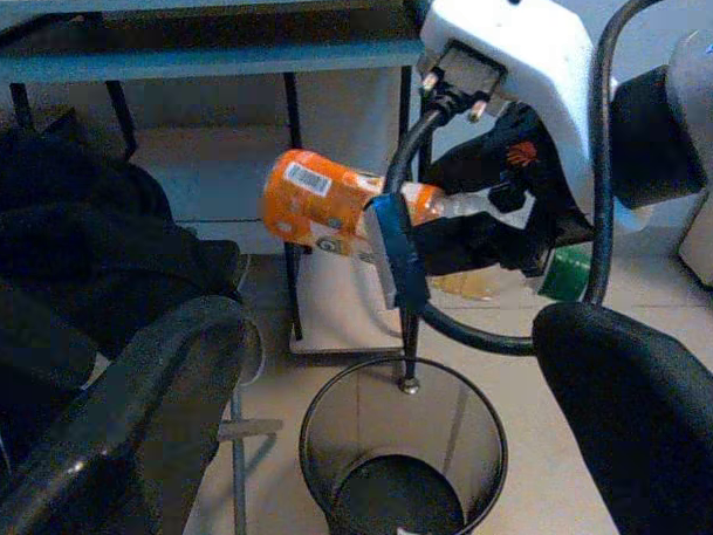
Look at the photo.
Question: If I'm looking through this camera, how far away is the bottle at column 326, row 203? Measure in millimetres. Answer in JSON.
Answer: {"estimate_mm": 237}

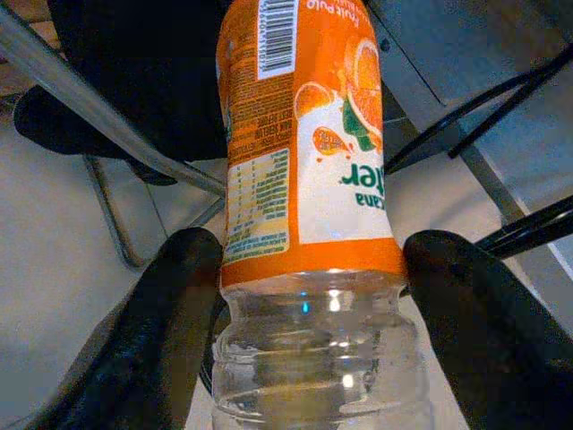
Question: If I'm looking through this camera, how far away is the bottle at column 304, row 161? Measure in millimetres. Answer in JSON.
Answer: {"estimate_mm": 87}

